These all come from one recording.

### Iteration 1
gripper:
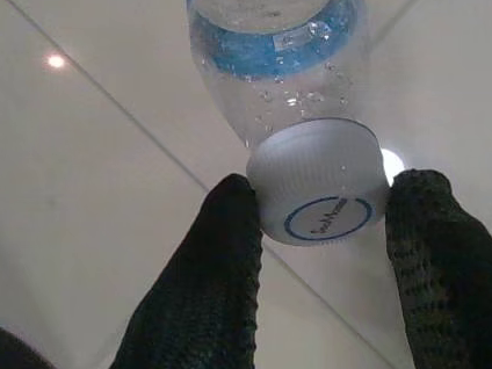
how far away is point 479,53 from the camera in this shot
541 millimetres
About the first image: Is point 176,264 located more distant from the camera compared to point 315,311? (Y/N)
N
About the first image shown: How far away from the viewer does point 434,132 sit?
555 millimetres

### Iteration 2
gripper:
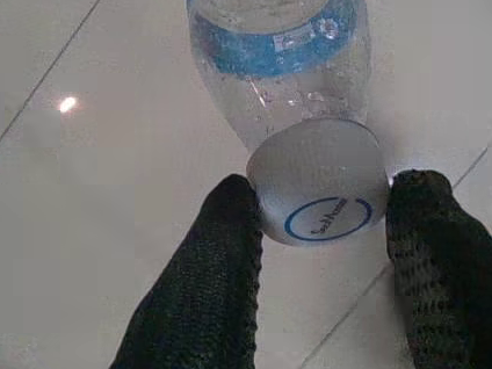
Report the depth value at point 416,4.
554 millimetres
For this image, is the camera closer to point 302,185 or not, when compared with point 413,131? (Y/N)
Y

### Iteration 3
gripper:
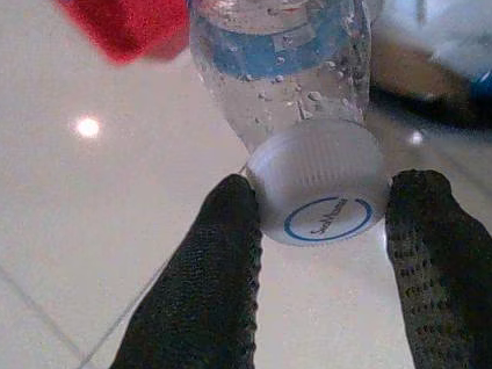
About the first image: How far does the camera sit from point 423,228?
76 millimetres
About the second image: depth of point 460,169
554 millimetres
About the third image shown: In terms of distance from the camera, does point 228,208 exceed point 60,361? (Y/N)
N
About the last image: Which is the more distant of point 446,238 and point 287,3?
point 287,3
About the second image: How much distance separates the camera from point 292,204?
99 millimetres
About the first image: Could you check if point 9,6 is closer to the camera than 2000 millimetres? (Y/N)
Y
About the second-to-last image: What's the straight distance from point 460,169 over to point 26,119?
612 millimetres
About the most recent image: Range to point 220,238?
75 millimetres
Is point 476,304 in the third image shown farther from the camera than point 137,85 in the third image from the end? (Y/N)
N
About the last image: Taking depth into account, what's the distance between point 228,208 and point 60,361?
753 millimetres
